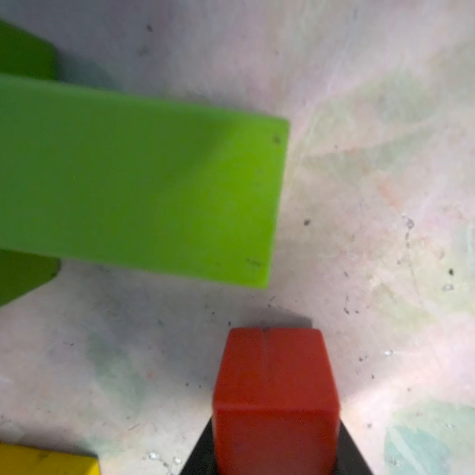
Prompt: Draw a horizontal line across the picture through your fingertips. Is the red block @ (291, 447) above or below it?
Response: below

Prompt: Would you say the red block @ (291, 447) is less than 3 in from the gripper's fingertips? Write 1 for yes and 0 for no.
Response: 1

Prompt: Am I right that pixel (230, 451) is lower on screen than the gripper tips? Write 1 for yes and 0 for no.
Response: 1

